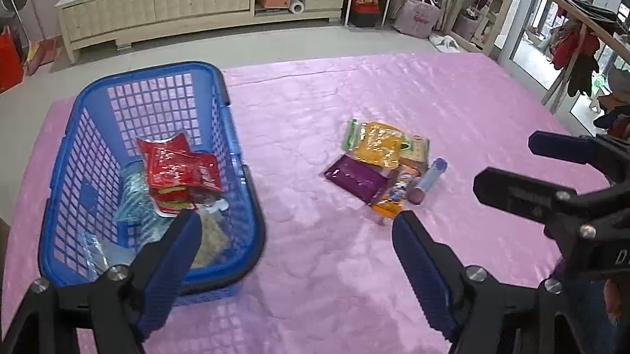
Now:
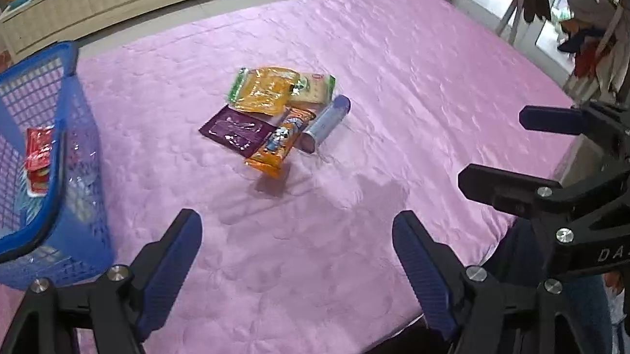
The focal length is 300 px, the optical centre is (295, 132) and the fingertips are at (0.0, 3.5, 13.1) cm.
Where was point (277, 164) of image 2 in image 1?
[397, 212]
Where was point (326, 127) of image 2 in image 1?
[431, 185]
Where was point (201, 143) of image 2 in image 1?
[324, 185]
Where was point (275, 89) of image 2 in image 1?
[387, 146]
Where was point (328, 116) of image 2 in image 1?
[432, 175]
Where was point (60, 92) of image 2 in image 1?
[211, 118]
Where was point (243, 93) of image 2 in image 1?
[359, 144]
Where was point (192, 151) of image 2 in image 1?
[316, 191]
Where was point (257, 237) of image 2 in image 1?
[378, 274]
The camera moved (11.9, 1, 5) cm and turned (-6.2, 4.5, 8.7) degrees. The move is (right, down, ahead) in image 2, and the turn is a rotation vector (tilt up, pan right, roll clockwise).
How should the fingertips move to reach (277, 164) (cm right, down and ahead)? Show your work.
Same point in image 1: (397, 212)
Lens distortion: too large to triangulate
Depth ≈ 28.0 cm
Right of the camera = (x − centre x) × depth / focal length = (277 − 295) × 28.0 / 300 = -1.7 cm
Down from the camera = (y − centre y) × depth / focal length = (164 − 132) × 28.0 / 300 = 3.0 cm
From the fingertips = (right, down, depth) − fingertips = (-1.7, 3.0, 28.0) − (0.0, 3.5, 13.1) = (-1.7, -0.5, 14.9) cm
Between the fingers? no
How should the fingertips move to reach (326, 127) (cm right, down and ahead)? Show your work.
Same point in image 1: (431, 185)
Lens distortion: too large to triangulate
Depth ≈ 31.9 cm
Right of the camera = (x − centre x) × depth / focal length = (326 − 295) × 31.9 / 300 = 3.3 cm
Down from the camera = (y − centre y) × depth / focal length = (127 − 132) × 31.9 / 300 = -0.5 cm
From the fingertips = (right, down, depth) − fingertips = (3.3, -0.5, 31.9) − (0.0, 3.5, 13.1) = (3.3, -4.0, 18.8) cm
Between the fingers? no
